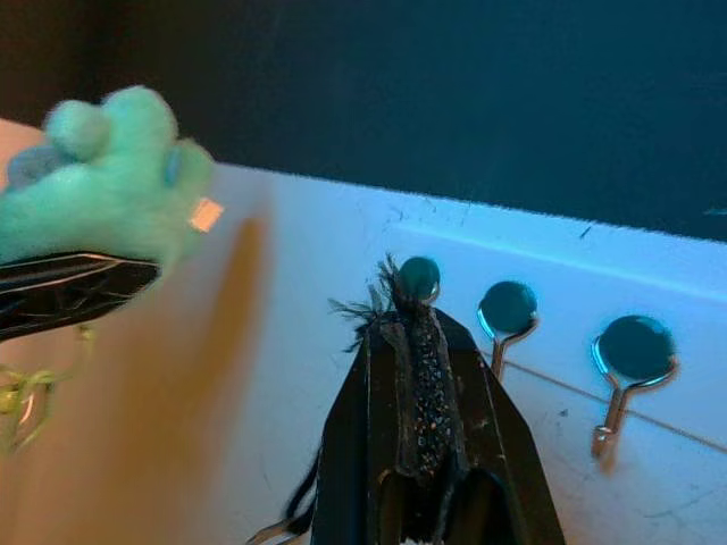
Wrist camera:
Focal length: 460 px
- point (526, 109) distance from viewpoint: 0.162 m
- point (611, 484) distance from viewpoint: 0.126 m
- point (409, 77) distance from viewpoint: 0.201 m
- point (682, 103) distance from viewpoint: 0.132 m
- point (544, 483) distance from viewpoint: 0.066 m
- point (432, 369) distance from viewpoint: 0.083 m
